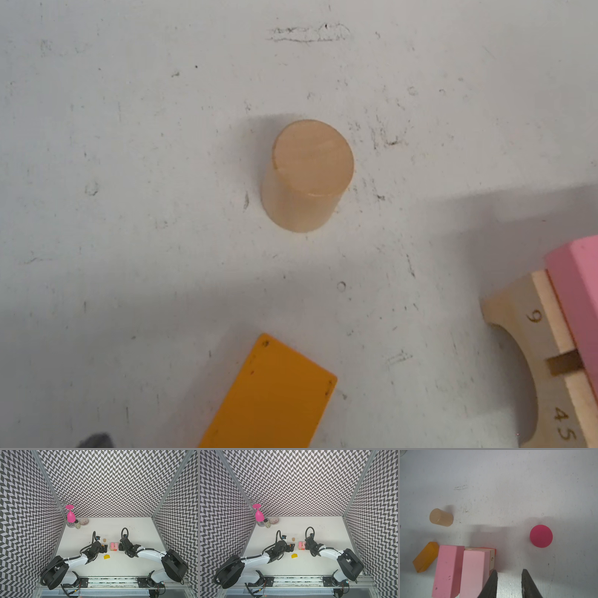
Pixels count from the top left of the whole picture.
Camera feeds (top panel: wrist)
**Question:** the tan cylinder located at (305,176) how wide
**Answer:** Around 2.8 cm.

**Question:** Work out how far the tan arch located at (548,383) is from the camera's viewpoint.
**Answer:** Around 16.3 cm.

**Question:** Give an estimate of the distance between the tan arch located at (548,383) and the tan cylinder located at (305,176).
**Answer:** Around 10.1 cm.

